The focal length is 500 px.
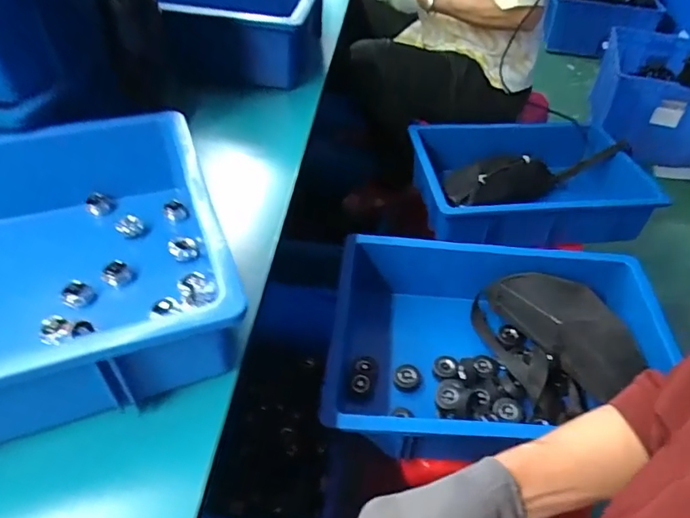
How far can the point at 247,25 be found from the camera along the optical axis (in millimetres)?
702

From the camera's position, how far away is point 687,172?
1811mm

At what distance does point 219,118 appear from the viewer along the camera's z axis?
0.80 metres

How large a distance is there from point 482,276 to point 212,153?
0.47 metres

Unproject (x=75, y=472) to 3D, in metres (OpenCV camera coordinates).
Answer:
(-0.215, 0.171, 0.425)

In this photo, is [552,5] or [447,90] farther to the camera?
[552,5]

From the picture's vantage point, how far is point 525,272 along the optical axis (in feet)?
2.45

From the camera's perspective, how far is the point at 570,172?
106.0 cm

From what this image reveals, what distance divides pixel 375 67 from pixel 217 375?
84.4cm

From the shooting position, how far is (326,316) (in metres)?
1.10

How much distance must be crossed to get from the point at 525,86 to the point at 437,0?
28.2 centimetres

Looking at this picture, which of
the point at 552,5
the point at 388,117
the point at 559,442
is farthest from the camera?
the point at 552,5

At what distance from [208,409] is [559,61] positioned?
2491 millimetres

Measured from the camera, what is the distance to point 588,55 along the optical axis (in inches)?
98.36

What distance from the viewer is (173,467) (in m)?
0.46

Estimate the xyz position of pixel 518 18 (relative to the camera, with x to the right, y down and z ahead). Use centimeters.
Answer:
(34.4, -47.6, 96.9)

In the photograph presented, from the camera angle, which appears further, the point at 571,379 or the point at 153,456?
the point at 571,379

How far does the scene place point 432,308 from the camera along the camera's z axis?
79.8cm

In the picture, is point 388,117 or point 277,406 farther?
point 388,117

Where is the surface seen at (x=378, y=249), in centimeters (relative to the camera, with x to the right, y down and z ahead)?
(5.0, -1.4, 74.5)

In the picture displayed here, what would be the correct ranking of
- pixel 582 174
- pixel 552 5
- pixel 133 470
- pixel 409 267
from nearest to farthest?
pixel 133 470, pixel 409 267, pixel 582 174, pixel 552 5

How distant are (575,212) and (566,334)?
310 mm

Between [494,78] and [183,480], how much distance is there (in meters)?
0.96
